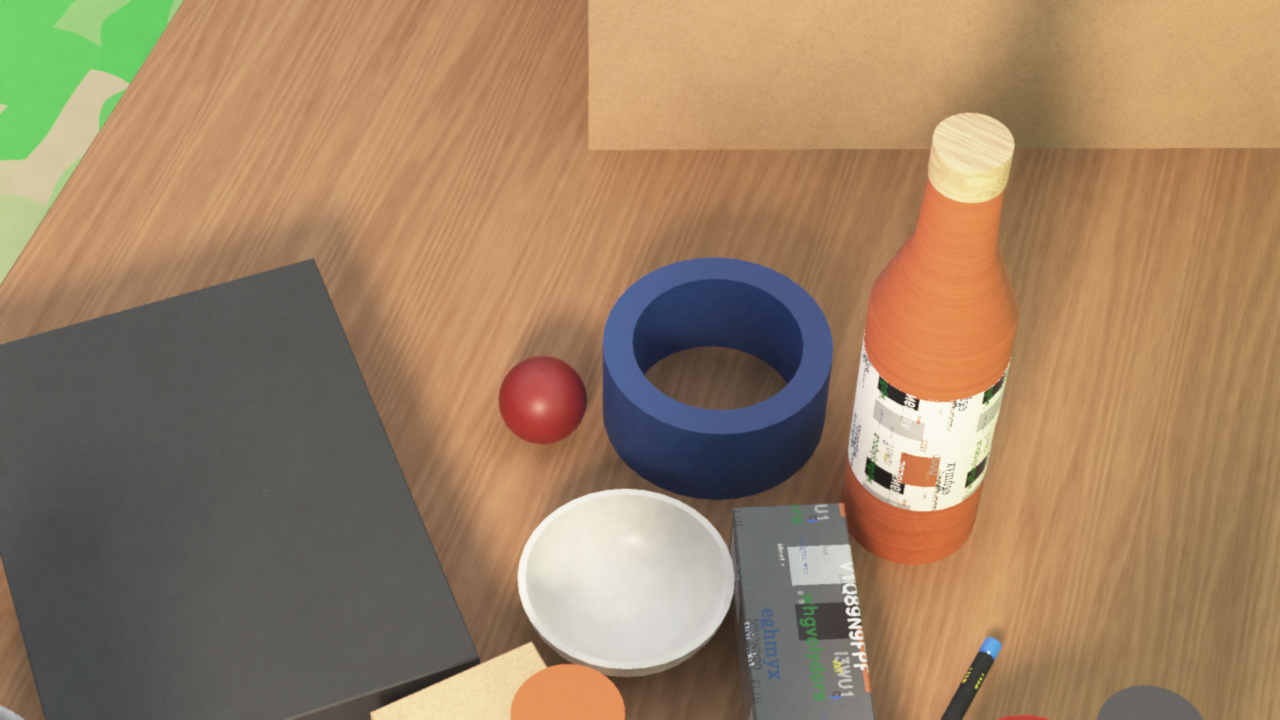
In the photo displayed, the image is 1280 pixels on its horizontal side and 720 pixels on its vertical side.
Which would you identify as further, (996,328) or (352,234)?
(352,234)

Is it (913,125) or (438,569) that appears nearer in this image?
(438,569)

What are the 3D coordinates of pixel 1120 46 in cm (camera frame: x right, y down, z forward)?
(23.3, -15.2, 113.0)

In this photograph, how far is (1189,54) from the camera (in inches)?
44.67

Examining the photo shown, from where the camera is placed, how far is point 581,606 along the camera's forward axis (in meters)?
1.00

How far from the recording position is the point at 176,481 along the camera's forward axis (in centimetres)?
98.5

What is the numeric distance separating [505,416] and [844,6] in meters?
0.26

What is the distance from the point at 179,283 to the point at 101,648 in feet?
0.78

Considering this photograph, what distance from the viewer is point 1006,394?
1081 mm

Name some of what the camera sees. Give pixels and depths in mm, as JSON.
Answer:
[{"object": "bowl", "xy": [626, 581], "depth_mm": 1006}, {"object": "ball", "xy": [542, 400], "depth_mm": 1029}]

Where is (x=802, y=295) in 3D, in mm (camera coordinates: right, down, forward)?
(73, -29, 1054)

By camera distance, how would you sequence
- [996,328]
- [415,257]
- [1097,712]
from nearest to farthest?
[996,328] < [1097,712] < [415,257]

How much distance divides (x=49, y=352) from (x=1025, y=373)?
1.459 feet

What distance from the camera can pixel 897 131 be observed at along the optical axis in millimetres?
1172

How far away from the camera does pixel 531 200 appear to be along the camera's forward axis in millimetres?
1154

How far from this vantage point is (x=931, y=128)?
1170 mm

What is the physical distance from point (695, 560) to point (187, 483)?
21.8 cm

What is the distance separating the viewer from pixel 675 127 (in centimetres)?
116.6
